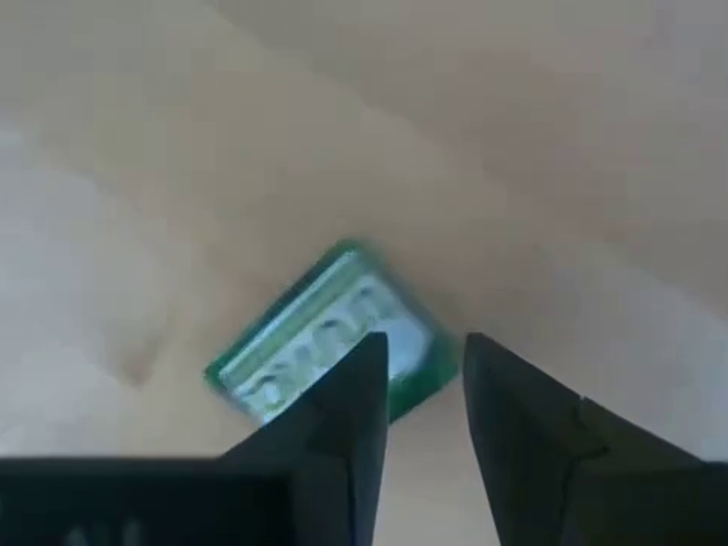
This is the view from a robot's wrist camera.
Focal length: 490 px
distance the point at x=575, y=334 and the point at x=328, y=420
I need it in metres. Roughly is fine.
0.06 m
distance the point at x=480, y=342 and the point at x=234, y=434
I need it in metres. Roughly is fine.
0.07 m
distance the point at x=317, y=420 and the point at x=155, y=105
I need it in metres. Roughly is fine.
0.09 m
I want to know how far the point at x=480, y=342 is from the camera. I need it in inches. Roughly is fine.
4 in
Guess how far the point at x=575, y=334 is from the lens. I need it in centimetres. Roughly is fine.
10 cm
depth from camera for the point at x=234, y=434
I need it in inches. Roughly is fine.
5 in
